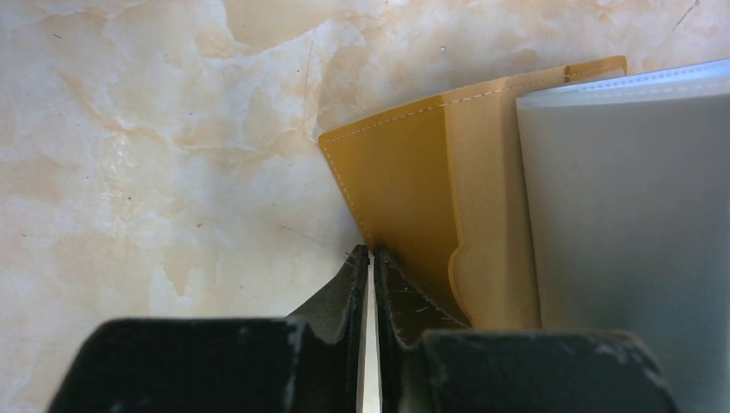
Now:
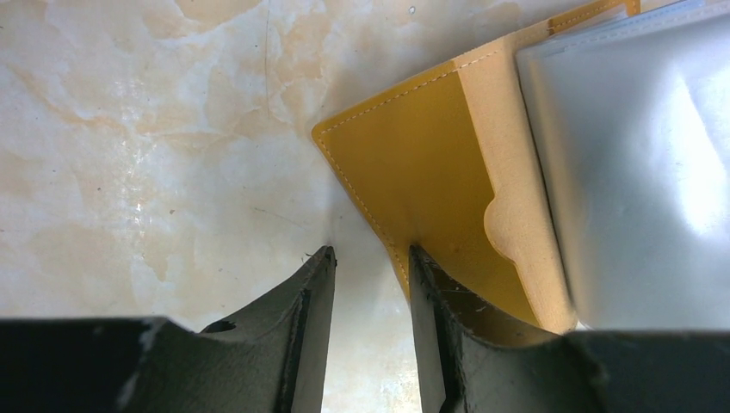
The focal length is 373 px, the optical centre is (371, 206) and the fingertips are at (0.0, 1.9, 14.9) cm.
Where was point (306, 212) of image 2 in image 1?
[331, 232]
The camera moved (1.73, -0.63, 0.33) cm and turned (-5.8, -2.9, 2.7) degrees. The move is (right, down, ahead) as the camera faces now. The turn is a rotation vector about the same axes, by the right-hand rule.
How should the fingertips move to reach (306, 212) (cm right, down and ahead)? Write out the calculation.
Match in image 1: (331, 232)
Lens distortion: small
With the camera's turn undone = (331, 232) rotated by (5.8, 2.9, -2.7) degrees = (350, 196)
Parallax in x = 350 - 306 = 44 px
Pixels from centre = 350 - 371 = -21 px
Depth = (focal length · move right - pixels from centre · move ahead) / parallax = (373 · 1.73 - (-21) · 0.33) / 44 = (645.29 - (-6.93)) / 44 = 652.22 / 44 = 14.8 cm
Right of the camera = (x - centre x) · depth / focal length = (306 - 371) · 14.8 / 373 = -2.6 cm
Down from the camera = (y - centre y) · depth / focal length = (212 - 206) · 14.8 / 373 = 0.2 cm
Offset = (right, down, depth) - fingertips = (-2.6, 0.2, 14.8) - (0.0, 1.9, 14.9) = (-2.6, -1.7, -0.1) cm
Would closing now pinch that exact spot? maybe
